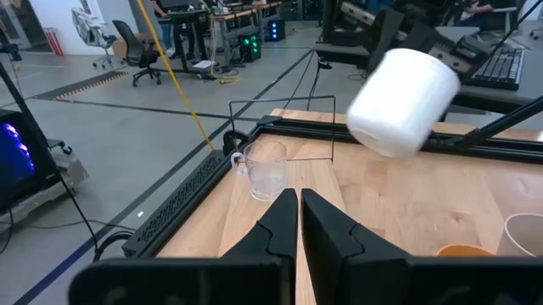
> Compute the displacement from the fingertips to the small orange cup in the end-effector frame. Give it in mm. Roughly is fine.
197 mm right, 155 mm down and 162 mm forward in the gripper frame.
